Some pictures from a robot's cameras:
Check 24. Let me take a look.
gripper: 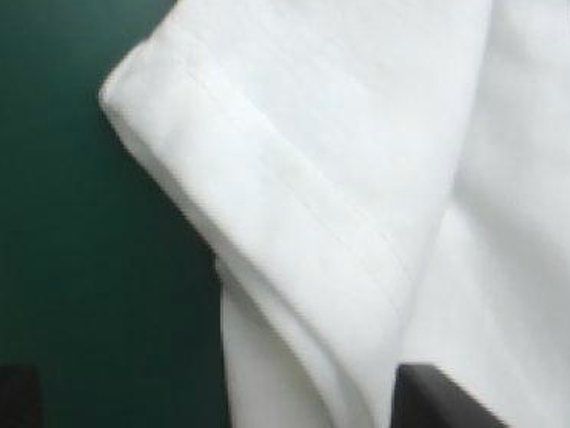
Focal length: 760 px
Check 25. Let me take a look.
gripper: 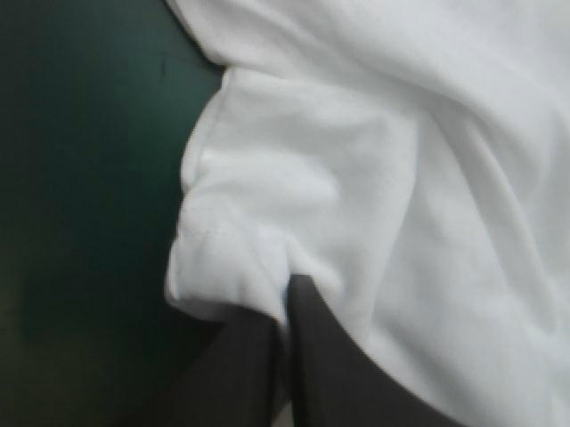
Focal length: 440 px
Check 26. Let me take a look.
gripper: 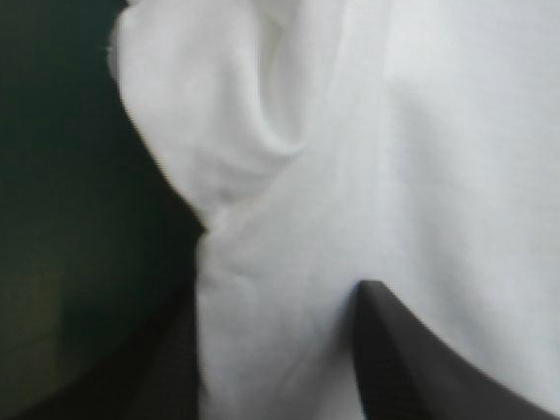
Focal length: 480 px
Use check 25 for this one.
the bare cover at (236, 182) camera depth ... 115mm
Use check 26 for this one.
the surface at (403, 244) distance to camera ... 128mm
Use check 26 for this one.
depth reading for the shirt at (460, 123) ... 129mm
